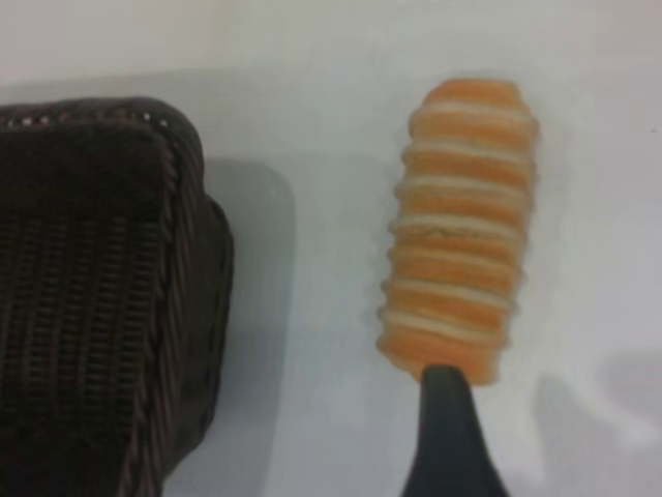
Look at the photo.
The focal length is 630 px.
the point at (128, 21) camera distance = 43.4 centimeters
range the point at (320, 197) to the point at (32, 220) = 18.3 centimeters
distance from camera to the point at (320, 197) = 35.5 centimeters
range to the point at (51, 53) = 45.2 centimeters
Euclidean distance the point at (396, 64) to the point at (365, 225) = 9.5 centimeters
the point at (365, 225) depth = 34.2 centimeters
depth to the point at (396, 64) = 35.8 centimeters
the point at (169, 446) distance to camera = 26.9 centimeters
